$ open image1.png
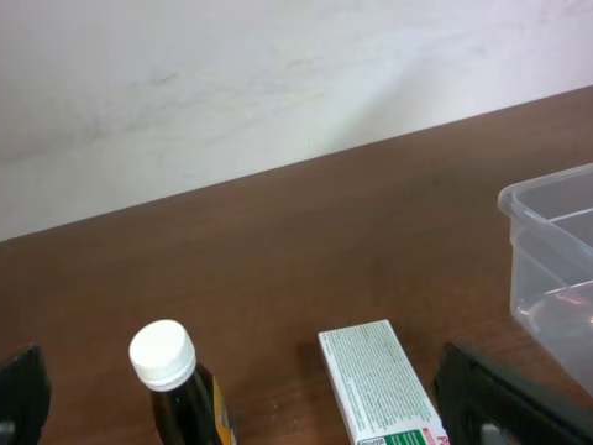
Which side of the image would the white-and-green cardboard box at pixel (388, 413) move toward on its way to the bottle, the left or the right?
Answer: left
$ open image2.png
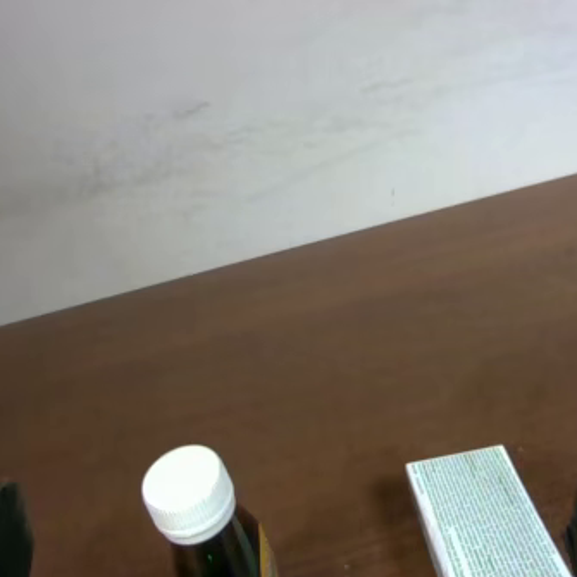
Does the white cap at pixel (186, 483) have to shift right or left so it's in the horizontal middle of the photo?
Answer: right
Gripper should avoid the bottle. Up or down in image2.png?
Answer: up
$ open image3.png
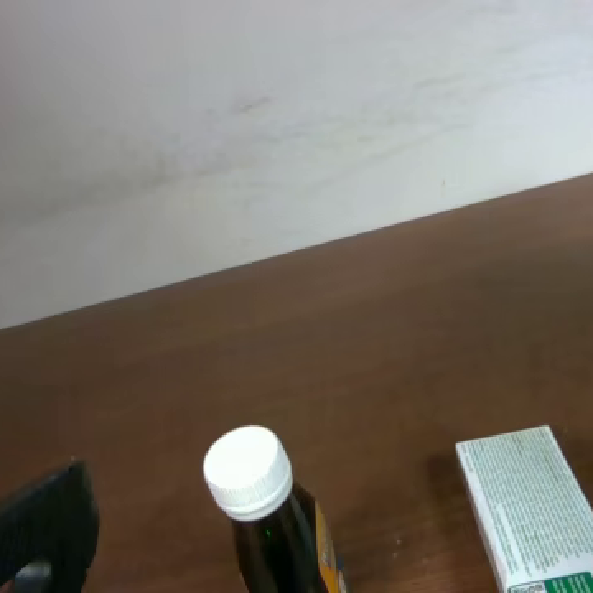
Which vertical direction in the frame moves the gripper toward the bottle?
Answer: down
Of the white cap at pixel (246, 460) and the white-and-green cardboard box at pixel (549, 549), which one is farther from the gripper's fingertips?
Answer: the white-and-green cardboard box
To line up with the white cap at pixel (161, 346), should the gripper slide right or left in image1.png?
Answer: left
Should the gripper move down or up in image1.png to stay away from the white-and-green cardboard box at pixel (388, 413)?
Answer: up
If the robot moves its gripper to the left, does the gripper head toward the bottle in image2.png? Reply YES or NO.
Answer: YES
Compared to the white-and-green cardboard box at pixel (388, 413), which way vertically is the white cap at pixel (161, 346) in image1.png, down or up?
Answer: up
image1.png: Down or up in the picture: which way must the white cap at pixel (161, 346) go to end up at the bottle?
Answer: down
